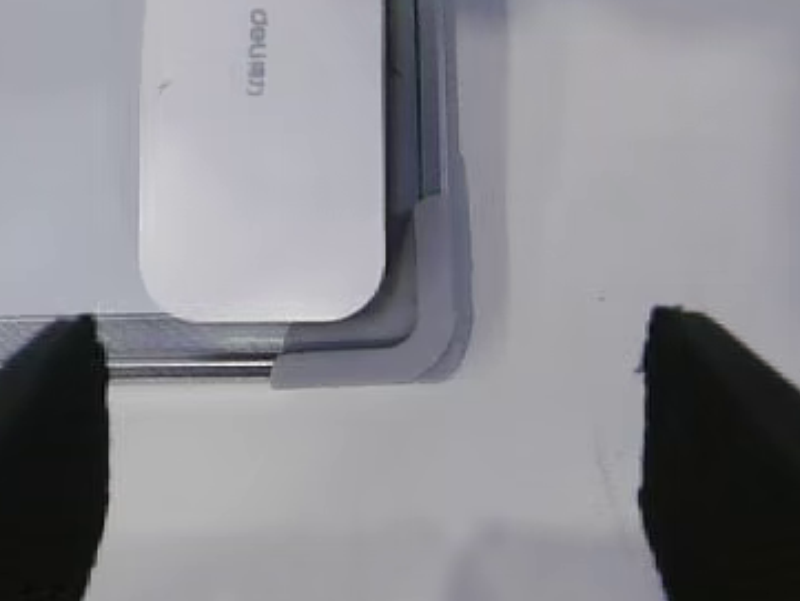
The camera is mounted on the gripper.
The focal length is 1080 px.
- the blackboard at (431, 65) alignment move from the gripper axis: Right: 2.0 centimetres, down: 2.8 centimetres.
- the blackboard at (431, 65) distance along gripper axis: 18.0 centimetres.
